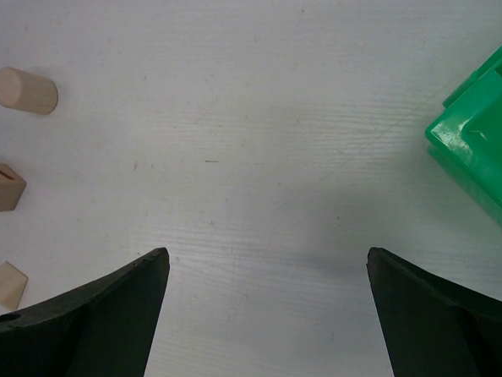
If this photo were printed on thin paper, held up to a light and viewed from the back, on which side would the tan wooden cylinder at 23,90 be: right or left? right
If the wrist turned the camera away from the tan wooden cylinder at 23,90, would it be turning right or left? right
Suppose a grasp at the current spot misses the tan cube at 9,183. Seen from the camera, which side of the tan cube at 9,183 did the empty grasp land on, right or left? right
